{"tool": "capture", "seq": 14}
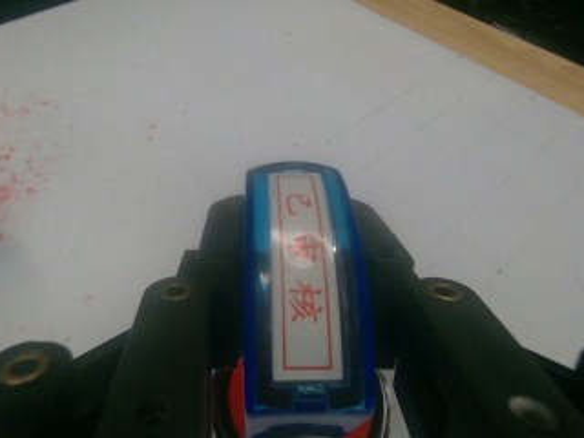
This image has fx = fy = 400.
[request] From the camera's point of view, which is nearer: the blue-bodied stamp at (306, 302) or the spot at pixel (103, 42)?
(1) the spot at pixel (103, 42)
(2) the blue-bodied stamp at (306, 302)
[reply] (2)
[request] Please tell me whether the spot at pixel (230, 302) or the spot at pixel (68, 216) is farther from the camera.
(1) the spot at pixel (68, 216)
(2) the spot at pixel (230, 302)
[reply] (1)
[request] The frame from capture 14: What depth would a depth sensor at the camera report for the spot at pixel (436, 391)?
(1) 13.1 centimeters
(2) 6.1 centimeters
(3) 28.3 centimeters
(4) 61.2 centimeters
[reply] (2)
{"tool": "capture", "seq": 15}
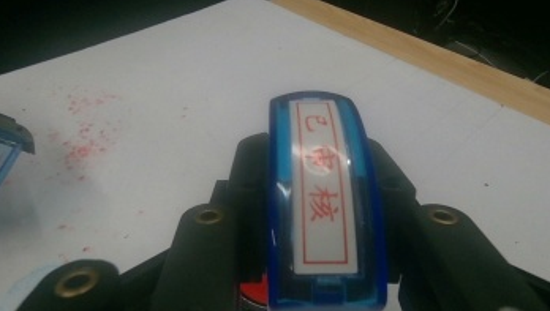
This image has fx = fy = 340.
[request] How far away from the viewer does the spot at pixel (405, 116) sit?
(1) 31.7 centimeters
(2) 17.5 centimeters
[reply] (1)
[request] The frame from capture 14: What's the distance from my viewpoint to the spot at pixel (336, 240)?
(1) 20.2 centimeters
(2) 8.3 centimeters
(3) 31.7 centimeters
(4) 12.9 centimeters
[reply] (2)
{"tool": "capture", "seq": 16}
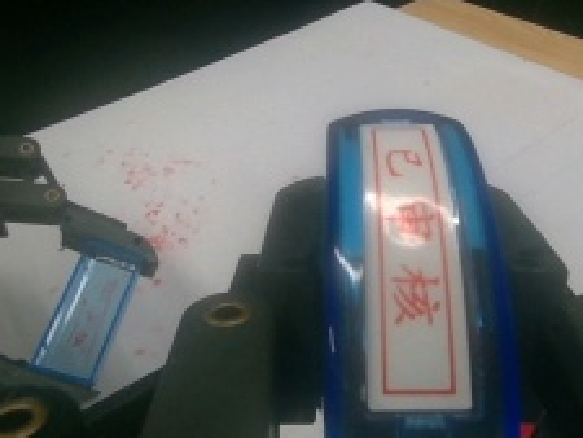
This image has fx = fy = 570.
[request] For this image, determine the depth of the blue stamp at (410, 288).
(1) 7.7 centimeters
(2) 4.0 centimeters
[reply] (1)
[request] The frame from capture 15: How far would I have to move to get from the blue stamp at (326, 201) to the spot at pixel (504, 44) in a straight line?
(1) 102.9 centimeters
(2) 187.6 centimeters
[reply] (2)
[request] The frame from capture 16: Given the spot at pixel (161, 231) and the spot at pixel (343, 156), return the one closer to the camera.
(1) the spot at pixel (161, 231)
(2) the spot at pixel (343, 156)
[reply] (2)
